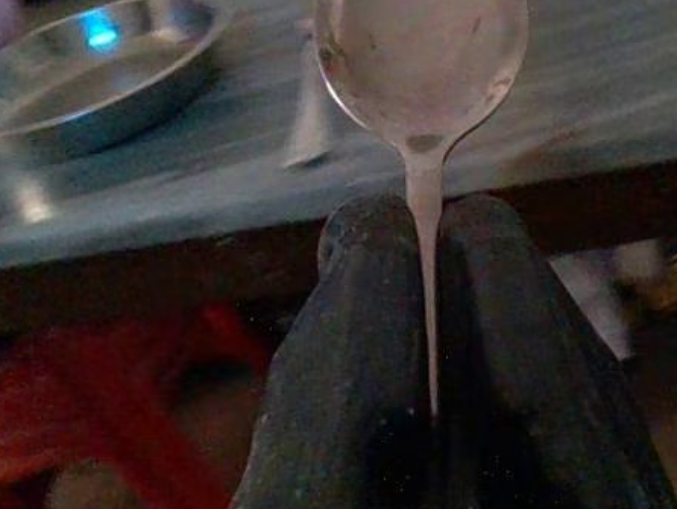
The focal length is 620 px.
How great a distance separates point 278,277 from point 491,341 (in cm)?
21.0

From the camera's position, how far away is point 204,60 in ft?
1.037

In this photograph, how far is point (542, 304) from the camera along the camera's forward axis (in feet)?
0.215

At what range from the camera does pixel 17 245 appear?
280 mm

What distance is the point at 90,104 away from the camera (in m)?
0.354

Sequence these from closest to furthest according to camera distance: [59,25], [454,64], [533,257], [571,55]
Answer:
[533,257] → [454,64] → [571,55] → [59,25]

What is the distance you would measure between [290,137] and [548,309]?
0.224 m

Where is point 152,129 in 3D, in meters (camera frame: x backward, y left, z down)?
(-0.314, 0.095, -0.064)

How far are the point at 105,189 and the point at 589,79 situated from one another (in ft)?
0.733

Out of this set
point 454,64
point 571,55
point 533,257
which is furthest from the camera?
point 571,55

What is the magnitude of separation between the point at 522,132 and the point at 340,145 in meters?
0.077

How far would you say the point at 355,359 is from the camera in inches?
2.41

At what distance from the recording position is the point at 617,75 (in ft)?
0.804

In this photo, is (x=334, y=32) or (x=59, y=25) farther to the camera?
(x=59, y=25)

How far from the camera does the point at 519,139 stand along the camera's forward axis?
9.10 inches

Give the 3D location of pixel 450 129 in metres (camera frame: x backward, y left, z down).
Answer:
(-0.115, -0.022, -0.024)

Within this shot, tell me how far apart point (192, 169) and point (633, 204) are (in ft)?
0.618

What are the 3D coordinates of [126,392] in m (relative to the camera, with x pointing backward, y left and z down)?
(-0.610, 0.201, 0.131)

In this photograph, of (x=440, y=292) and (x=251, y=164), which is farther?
(x=251, y=164)

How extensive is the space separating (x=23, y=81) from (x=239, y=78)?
0.129m

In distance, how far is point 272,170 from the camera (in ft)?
0.855

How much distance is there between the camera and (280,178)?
0.256 m

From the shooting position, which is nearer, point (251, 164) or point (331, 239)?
point (331, 239)
